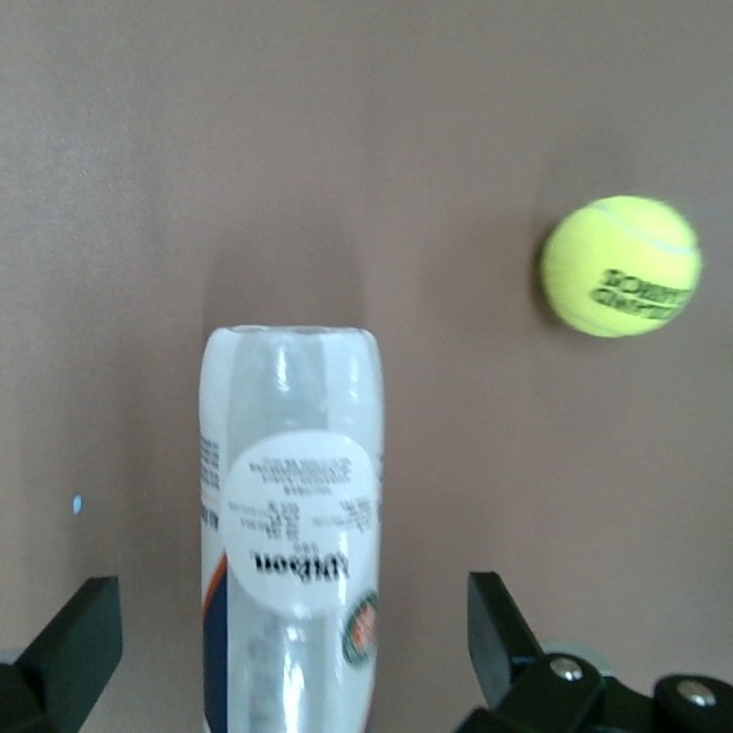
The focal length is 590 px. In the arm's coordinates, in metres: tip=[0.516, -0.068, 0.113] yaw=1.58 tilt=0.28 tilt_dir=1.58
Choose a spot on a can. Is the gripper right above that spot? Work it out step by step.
Can: pixel (287, 535)
Where the gripper would land: (262, 518)
Gap right in the picture ~ 0.009 m
Gap up in the picture ~ -0.006 m
Picture right, in the arm's axes = (cos(yaw), sin(yaw)) = (cos(1.58), sin(1.58)) = (-0.009, 1.000)
Picture up, in the arm's axes = (-sin(yaw), cos(yaw)) = (-1.000, -0.009)
Move = gap right * picture right + gap up * picture up = 0.009 * (-0.009, 1.000) + (-0.006) * (-1.000, -0.009) = (0.006, 0.009) m
Target = tip + move = (0.516, -0.068) + (0.006, 0.009) = (0.522, -0.059) m
Length of the move = sqrt(0.006**2 + 0.009**2) = 0.011 m
Lined up (within 0.02 m)? 0.011 < 0.02, so yes
